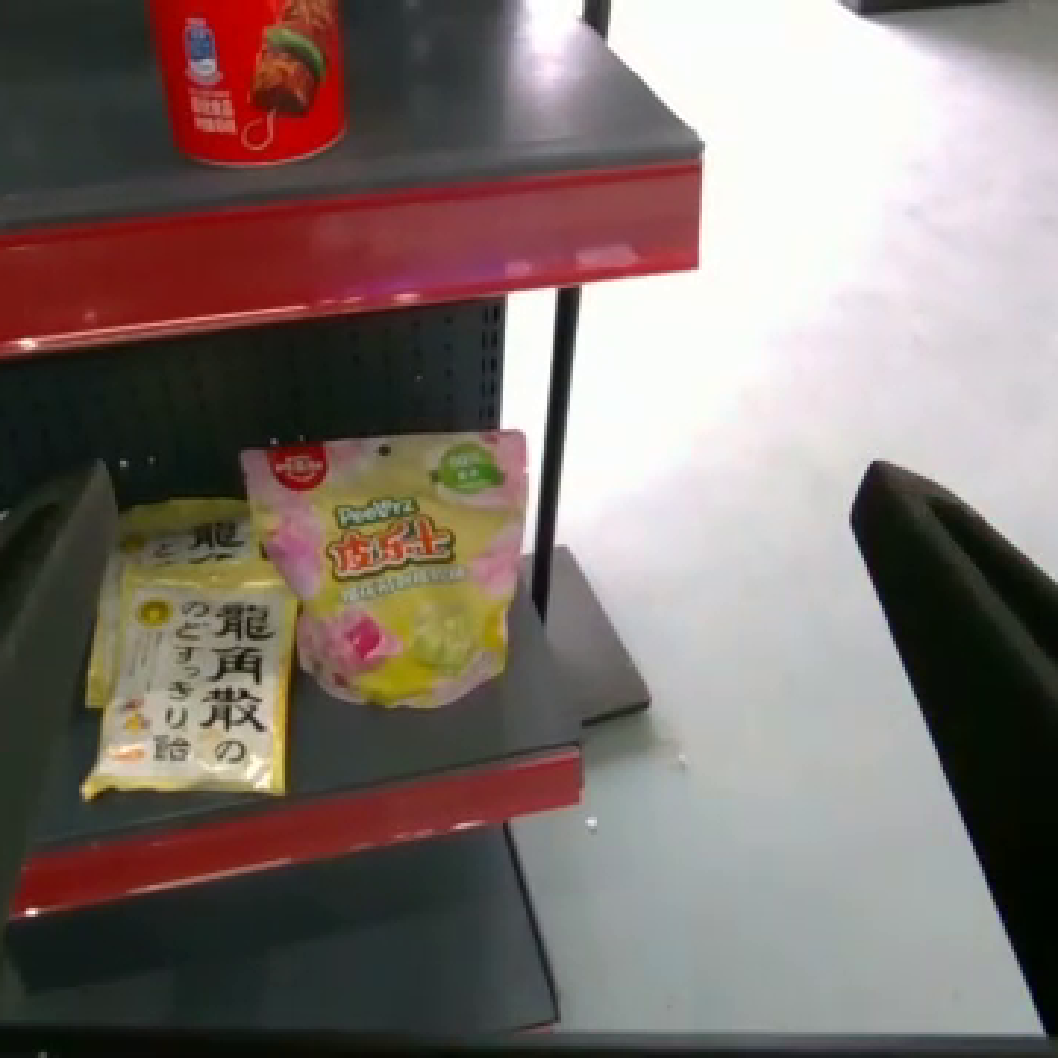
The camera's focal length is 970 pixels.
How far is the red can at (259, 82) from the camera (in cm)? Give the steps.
Real span ≈ 6.2 cm
Endpoints: (163, 82), (342, 82)
Span in the image = 342 − 163 = 179 px
Distance from the camera = focal length × real span / span in the image = 970 × 6.2 / 179 = 33.6 cm
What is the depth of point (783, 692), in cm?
139.4
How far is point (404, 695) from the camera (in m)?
0.683
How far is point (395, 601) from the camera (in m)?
0.634
